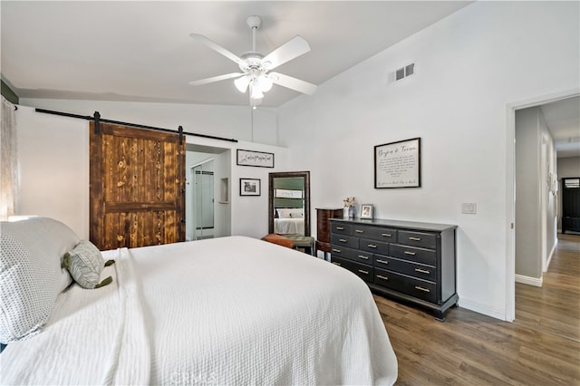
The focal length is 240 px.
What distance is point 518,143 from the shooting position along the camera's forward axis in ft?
11.1

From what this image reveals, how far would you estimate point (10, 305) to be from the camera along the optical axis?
0.82 metres

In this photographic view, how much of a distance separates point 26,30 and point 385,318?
4181 mm

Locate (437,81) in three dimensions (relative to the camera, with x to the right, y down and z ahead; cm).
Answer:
(171, -130, 282)

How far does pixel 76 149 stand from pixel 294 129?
11.2 ft

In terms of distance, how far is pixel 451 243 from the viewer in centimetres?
260

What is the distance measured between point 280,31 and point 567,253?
6729 millimetres

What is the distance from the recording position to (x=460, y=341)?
6.64 ft

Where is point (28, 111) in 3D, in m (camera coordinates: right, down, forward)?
(-2.98, -0.92, 2.77)

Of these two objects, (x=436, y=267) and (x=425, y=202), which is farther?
(x=425, y=202)

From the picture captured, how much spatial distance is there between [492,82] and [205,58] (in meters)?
3.13

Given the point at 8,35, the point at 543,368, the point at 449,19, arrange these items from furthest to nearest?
the point at 449,19, the point at 8,35, the point at 543,368

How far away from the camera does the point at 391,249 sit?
2.71m

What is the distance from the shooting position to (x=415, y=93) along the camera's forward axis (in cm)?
302

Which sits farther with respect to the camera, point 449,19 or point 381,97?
point 381,97

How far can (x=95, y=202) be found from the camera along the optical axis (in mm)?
3129

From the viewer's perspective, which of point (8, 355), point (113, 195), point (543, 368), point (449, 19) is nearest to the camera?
point (8, 355)

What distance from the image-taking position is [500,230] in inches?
94.1

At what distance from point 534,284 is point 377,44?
3.74 metres

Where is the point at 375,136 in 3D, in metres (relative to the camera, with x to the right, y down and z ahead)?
(1.22, -0.80, 3.45)

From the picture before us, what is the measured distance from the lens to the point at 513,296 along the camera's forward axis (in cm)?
232

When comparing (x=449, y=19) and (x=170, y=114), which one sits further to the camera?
(x=170, y=114)

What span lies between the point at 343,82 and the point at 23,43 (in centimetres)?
375
